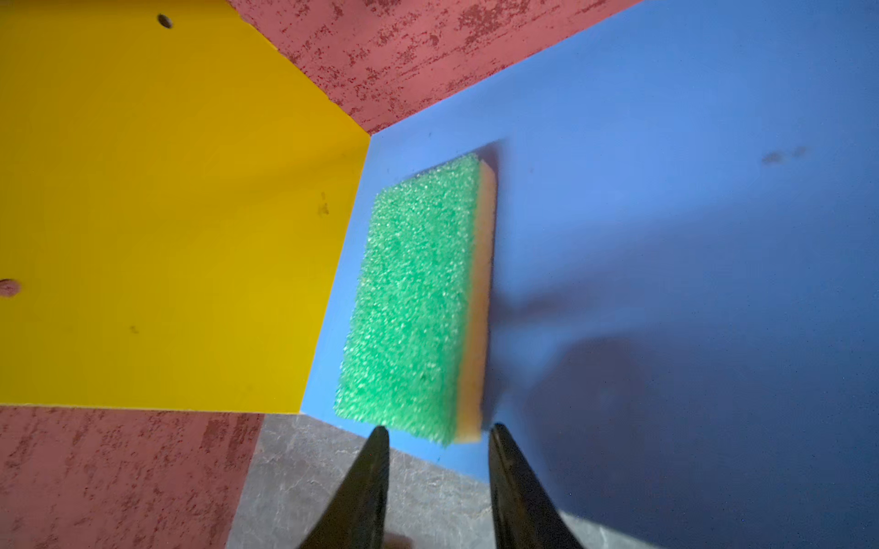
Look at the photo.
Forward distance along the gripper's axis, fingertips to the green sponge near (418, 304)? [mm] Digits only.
54

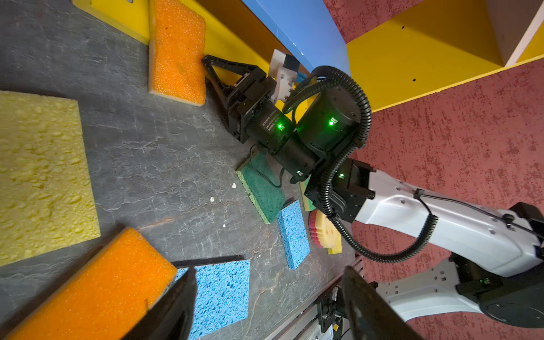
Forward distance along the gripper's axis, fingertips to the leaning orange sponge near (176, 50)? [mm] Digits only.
231

